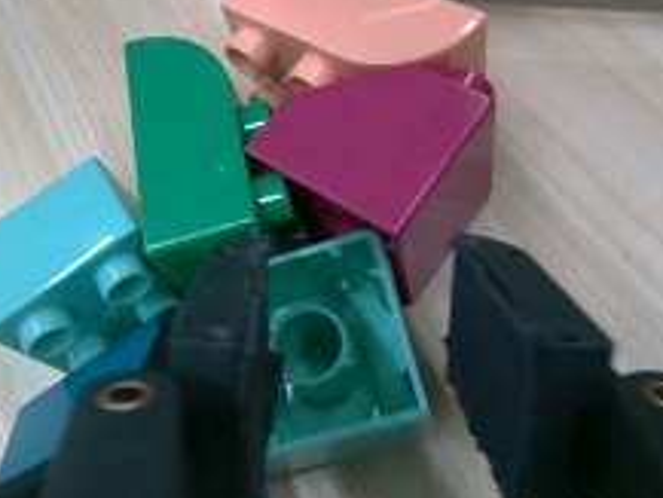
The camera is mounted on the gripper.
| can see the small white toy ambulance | No. |
| the light blue block distance from lens | 11 cm. |
| magenta block in view | Yes. |
| less depth (point (490, 114) vs point (487, 423)) | Point (487, 423). |
